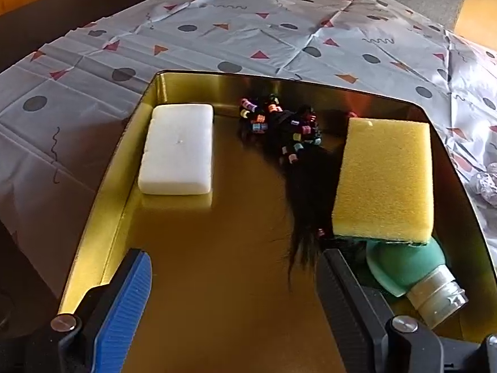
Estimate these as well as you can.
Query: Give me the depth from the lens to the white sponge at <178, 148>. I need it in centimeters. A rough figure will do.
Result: 29 centimeters.
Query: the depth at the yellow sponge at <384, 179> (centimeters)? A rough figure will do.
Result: 23 centimeters.
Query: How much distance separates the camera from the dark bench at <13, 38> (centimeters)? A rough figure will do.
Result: 49 centimeters.
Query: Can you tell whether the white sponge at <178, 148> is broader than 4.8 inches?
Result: No.
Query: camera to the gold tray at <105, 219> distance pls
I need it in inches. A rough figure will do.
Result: 9 inches.
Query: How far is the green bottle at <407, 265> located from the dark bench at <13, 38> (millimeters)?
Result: 642 millimeters.
